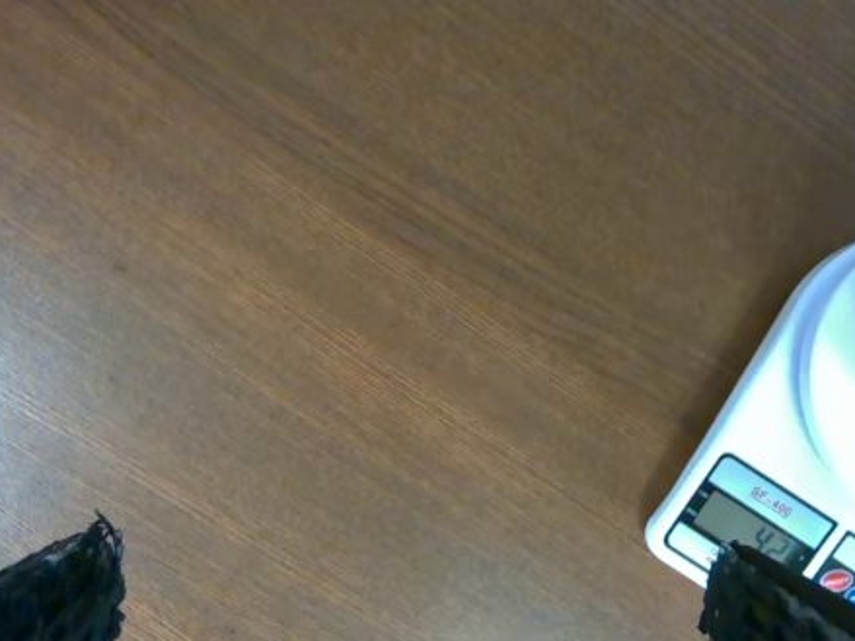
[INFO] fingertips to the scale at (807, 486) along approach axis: 7.0 in
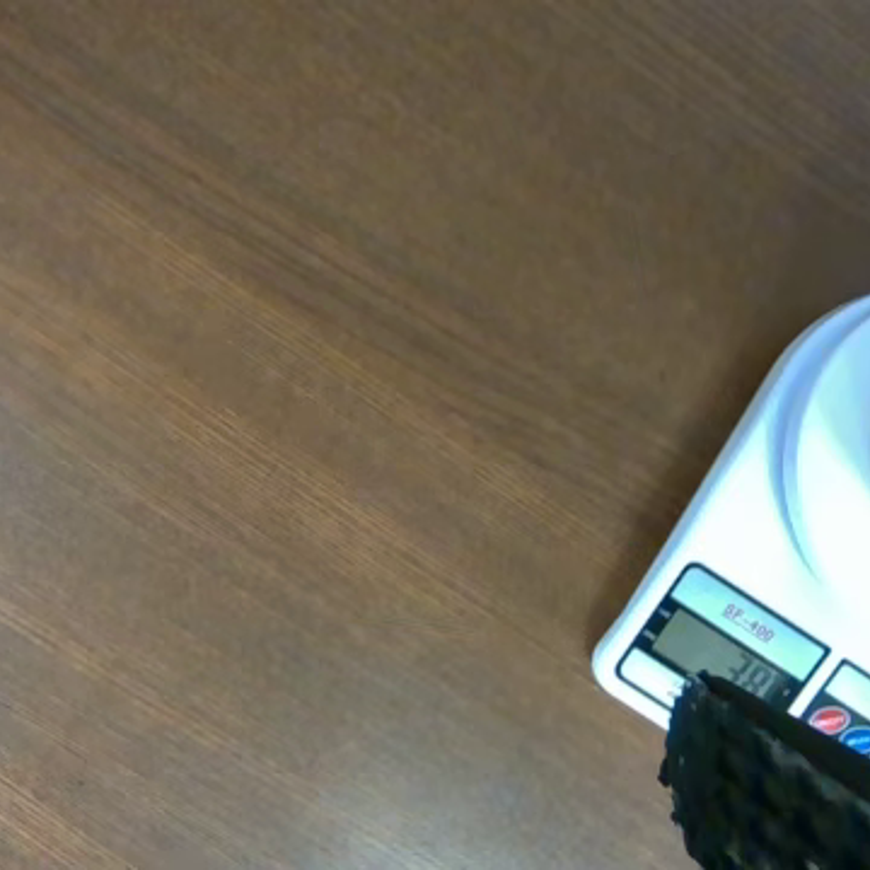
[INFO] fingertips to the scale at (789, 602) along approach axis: 7.0 in
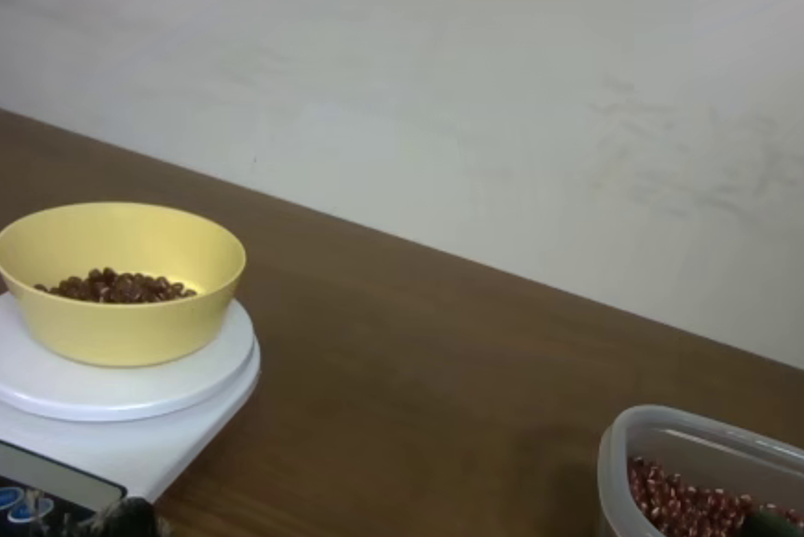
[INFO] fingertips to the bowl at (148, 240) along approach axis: 11.2 in
